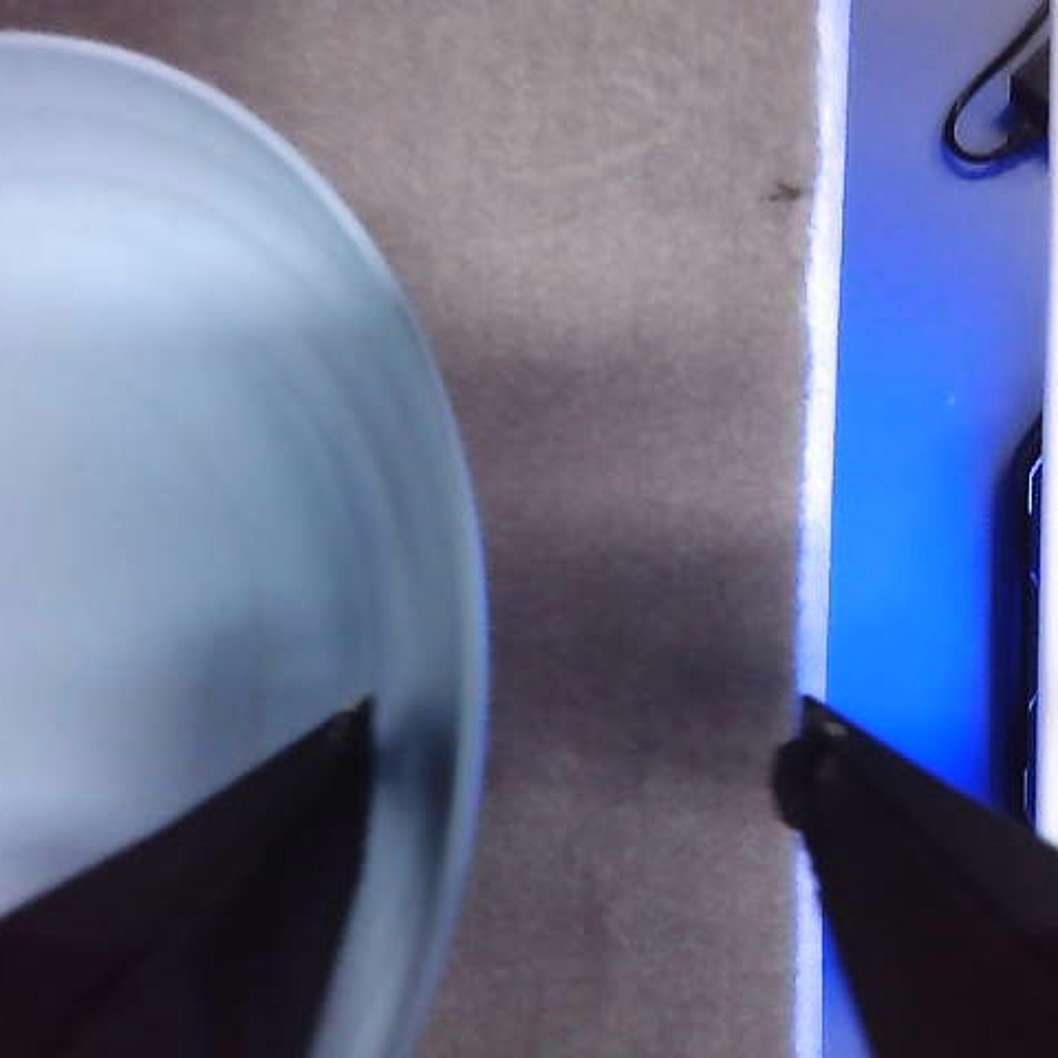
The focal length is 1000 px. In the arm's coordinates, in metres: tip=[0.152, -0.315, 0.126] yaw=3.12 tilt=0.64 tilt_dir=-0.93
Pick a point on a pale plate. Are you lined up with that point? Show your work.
Pale plate: pixel (106, 508)
Spot straight below the gripper: (792, 700)
Gap right in the image: about -0.080 m
Gap up in the image: about 0.034 m
Image right, in the arm's axes = (cos(yaw), sin(yaw)) = (cos(3.12), sin(3.12)) = (-1.000, 0.022)
Image up, in the arm's axes = (-sin(yaw), cos(yaw)) = (-0.022, -1.000)
Move = gap right * image right + gap up * image up = -0.080 * (-1.000, 0.022) + 0.034 * (-0.022, -1.000) = (0.079, -0.036) m
Target = tip + move = (0.152, -0.315) + (0.079, -0.036) = (0.231, -0.351) m
Distance to move = sqrt(0.079^2 + (-0.036)^2) = 0.087 m
Lined up (within 0.02 m)? 0.087 >= 0.02, so no
